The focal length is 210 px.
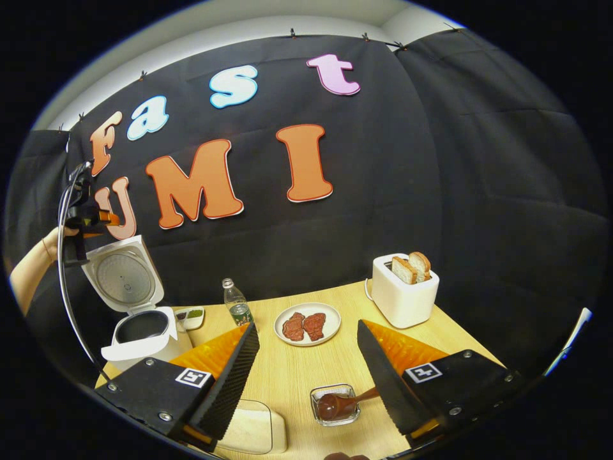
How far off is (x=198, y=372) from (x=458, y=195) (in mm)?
891

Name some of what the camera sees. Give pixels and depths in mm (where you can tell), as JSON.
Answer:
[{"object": "white toaster", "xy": [403, 294], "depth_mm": 403}, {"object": "white rice cooker", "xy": [142, 332]}, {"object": "little dish", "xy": [191, 315], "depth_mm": 636}, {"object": "small bottle", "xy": [237, 303], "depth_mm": 497}, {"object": "wooden spoon", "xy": [340, 404]}]

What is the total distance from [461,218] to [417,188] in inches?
9.23

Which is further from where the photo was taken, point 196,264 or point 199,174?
point 196,264

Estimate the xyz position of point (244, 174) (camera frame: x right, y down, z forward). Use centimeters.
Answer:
(-20.5, -21.3, 63.9)

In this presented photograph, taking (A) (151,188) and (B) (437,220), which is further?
(B) (437,220)

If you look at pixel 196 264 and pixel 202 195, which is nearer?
pixel 202 195

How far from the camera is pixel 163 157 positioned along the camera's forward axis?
56.3cm

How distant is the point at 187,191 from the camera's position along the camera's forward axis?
622mm

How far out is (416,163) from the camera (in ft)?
2.309

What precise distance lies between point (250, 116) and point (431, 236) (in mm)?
931

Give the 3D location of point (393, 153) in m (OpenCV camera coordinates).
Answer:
(0.332, -0.332, 0.682)

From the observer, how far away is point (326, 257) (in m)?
0.775

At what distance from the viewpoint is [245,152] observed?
0.616 meters

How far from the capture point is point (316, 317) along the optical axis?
0.555 metres

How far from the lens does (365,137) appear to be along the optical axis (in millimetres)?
653

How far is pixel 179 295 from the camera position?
2.430 feet

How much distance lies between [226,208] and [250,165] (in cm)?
18.8
